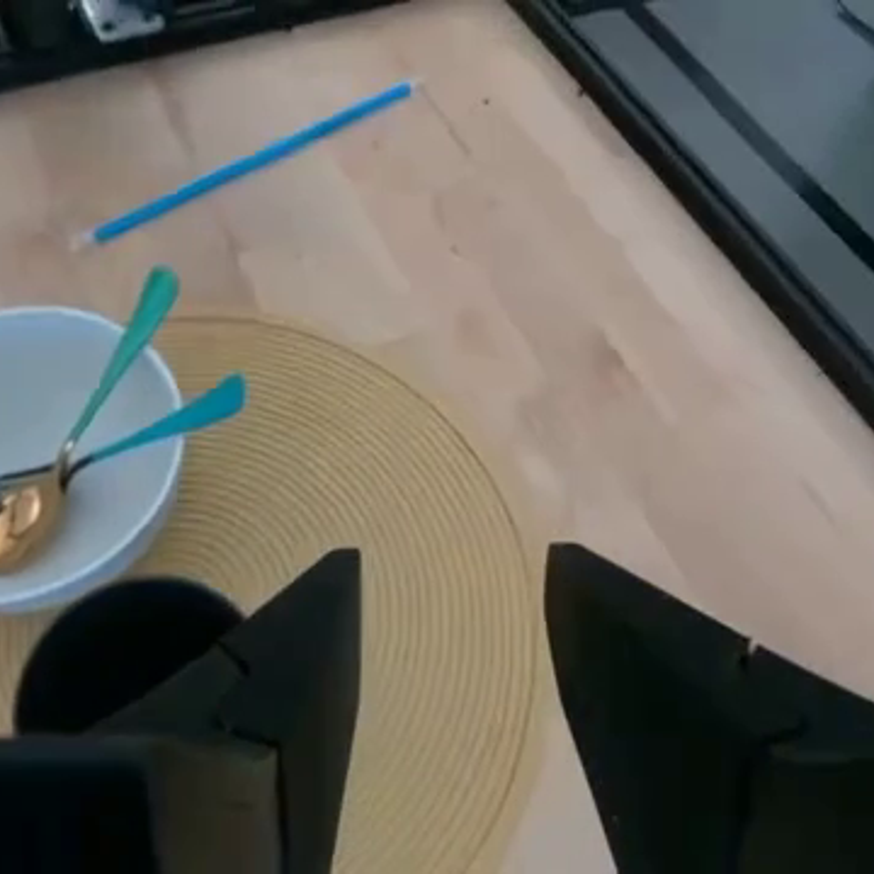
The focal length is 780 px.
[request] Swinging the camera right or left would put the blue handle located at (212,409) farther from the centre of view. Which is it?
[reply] right
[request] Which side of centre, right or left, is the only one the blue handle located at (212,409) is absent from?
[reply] right
